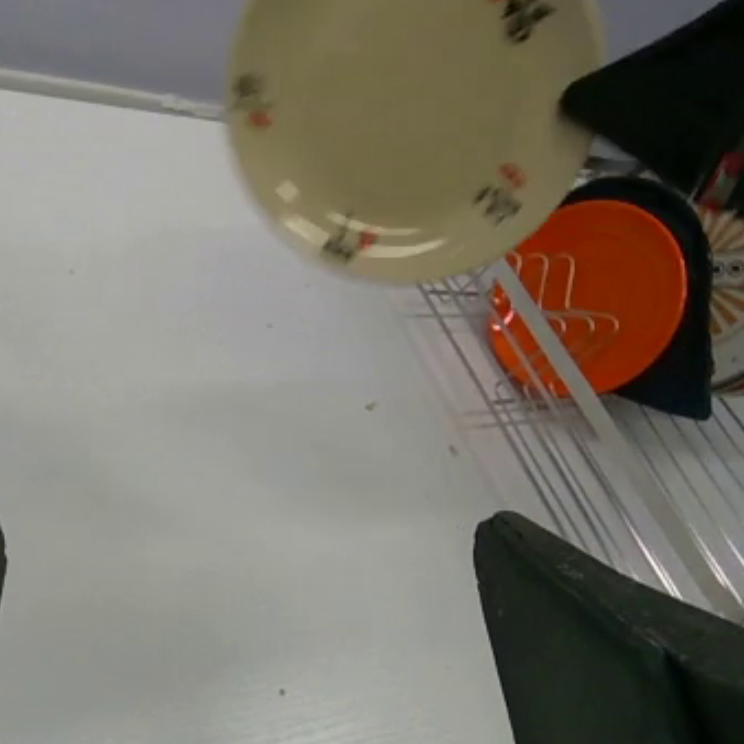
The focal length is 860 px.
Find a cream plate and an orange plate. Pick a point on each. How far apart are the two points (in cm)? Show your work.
Cream plate: pixel (414, 36), depth ≈ 34.2 cm
Orange plate: pixel (602, 267), depth ≈ 63.1 cm
Offset across the image ≈ 18.9 cm
Depth offset = 63.1 − 34.2 = 28.9 cm
Total distance = √(offset across the image² + depth offset²) = √(18.9² + 28.9²) = 34.5 cm
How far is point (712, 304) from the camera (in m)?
0.669
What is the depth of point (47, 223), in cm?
57.4
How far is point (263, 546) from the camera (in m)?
0.489
